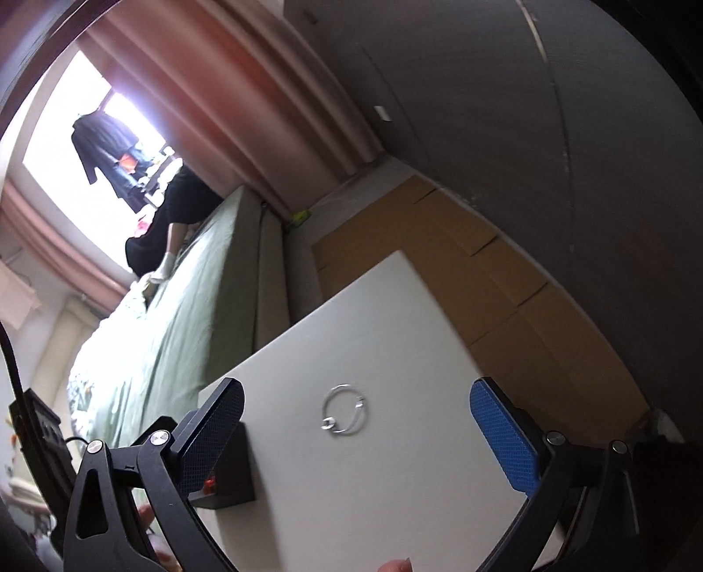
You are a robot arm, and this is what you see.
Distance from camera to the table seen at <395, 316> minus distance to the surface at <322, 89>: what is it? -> About -83.7 centimetres.
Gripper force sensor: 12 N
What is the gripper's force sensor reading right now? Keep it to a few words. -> 12 N
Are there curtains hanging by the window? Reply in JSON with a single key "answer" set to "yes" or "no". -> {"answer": "yes"}
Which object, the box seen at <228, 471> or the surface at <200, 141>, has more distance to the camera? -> It's the surface at <200, 141>.
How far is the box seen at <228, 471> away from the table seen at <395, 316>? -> Straight line: 26.3 centimetres.
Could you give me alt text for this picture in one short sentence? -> A gripper with blue pads hovers over a pale tabletop in a bedroom.
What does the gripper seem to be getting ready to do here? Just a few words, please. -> Pick up a silvery ring-shaped item
